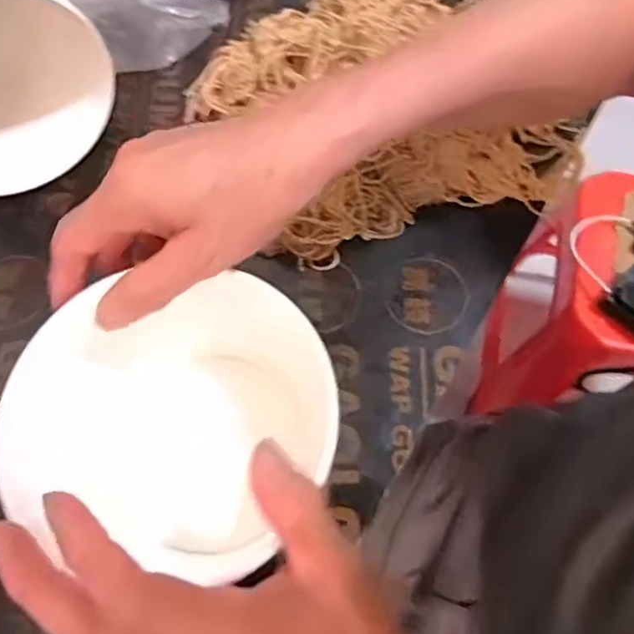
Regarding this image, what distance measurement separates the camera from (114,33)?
1.635ft

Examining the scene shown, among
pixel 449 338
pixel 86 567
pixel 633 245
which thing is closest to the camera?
pixel 86 567

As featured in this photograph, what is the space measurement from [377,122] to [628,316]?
616mm

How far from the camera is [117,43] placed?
0.509 m

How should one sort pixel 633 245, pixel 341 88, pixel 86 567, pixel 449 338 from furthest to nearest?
pixel 633 245 > pixel 449 338 > pixel 341 88 > pixel 86 567

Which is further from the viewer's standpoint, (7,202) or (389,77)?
(7,202)

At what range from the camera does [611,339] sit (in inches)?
31.37

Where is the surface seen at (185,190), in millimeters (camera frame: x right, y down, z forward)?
(-63, -61, 273)

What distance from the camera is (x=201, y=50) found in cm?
54.9

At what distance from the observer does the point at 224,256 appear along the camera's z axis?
29.4cm

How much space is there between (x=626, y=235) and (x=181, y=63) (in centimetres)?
63.9

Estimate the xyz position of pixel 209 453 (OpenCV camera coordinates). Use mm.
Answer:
(-75, 93, 415)

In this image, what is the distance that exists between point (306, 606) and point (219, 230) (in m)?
0.171

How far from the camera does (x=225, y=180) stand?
273mm

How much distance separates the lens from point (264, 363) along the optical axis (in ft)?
1.410

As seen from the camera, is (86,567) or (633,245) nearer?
(86,567)

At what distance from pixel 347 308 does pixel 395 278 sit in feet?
0.147

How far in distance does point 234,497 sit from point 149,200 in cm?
22.4

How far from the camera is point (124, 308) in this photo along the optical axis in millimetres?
305

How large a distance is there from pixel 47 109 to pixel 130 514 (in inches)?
14.66

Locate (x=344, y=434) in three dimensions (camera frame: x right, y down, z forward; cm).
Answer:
(1.9, 8.0, 41.7)

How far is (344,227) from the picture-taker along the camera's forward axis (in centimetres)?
42.9
